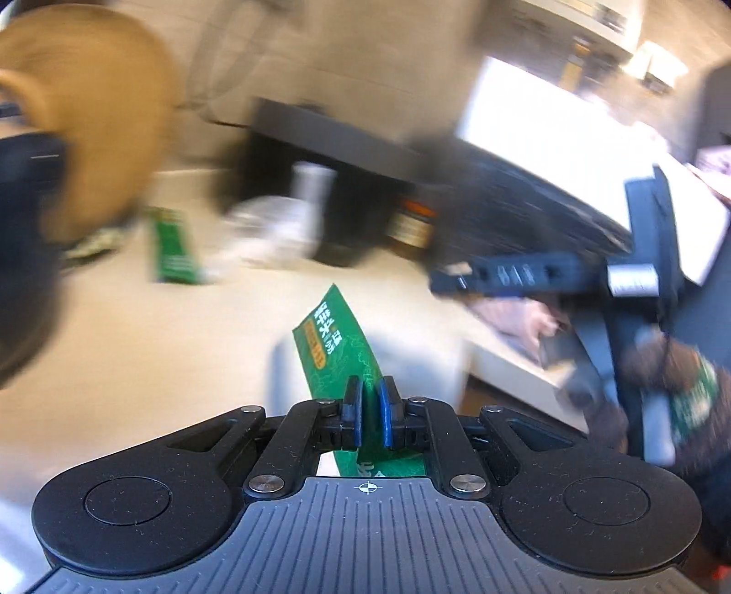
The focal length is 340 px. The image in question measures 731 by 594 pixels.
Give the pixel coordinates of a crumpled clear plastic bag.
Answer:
(273, 224)

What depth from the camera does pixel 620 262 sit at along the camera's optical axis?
0.159 meters

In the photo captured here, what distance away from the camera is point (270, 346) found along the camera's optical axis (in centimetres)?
33.2

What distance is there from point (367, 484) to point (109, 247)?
0.428 metres

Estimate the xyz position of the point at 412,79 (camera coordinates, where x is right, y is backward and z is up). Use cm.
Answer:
(9.7, -66.2, 51.3)

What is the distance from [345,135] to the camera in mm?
455

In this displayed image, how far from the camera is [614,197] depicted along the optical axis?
457mm

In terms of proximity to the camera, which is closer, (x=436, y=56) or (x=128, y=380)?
(x=128, y=380)

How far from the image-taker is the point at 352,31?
0.656 meters

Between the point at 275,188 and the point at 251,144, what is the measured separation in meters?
0.101

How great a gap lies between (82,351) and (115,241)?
0.584ft

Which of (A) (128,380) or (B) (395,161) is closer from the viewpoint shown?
(A) (128,380)

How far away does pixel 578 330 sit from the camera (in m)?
0.199

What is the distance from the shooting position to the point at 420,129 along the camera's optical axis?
0.724 m

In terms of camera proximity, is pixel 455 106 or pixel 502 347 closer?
pixel 502 347

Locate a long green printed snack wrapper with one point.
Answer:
(336, 341)

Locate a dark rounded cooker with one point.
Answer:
[23,255]

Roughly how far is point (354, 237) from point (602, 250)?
17.36 inches

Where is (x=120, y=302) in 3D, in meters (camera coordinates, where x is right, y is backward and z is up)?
(-0.264, -0.288, -0.001)

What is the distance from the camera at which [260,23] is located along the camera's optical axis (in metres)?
0.484
